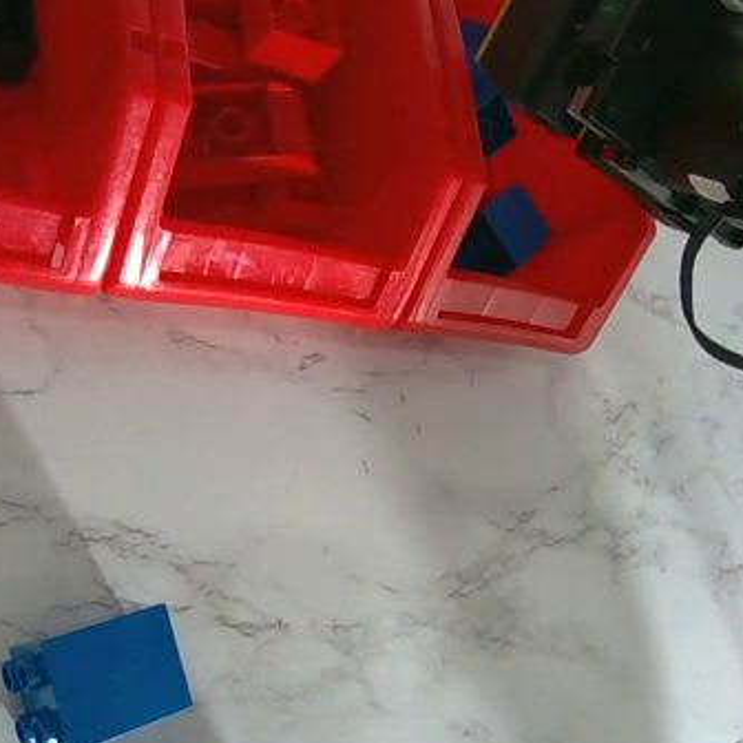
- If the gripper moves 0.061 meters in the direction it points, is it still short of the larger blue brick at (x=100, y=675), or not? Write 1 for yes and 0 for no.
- 1
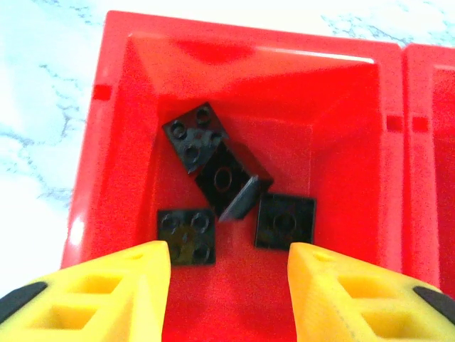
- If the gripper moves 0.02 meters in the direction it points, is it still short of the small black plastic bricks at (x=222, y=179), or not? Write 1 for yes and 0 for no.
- 1
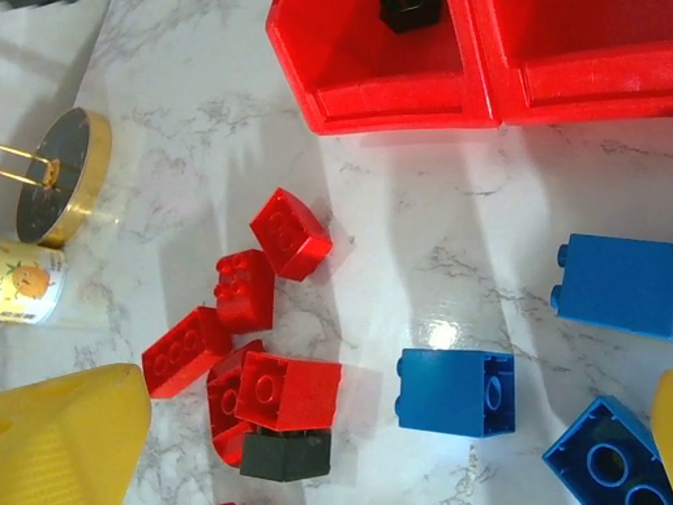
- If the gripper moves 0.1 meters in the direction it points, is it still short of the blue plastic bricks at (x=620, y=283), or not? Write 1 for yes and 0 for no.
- 0
